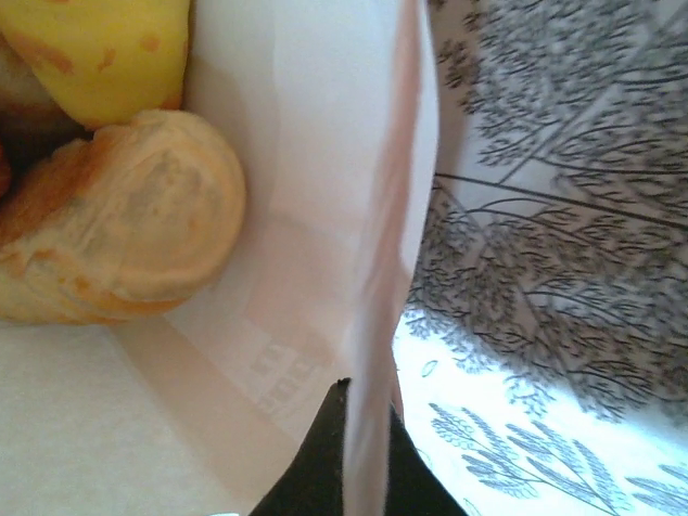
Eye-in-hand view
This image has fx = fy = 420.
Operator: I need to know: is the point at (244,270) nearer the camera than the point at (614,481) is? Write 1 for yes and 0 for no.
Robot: 0
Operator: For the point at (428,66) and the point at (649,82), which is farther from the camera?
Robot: The point at (428,66).
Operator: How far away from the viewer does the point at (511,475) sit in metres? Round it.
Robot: About 0.11 m.
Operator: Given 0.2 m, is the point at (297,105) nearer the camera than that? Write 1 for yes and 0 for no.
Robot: 1
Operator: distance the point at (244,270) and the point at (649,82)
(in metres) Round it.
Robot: About 0.12 m.
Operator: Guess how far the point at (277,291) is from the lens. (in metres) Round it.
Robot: About 0.14 m.
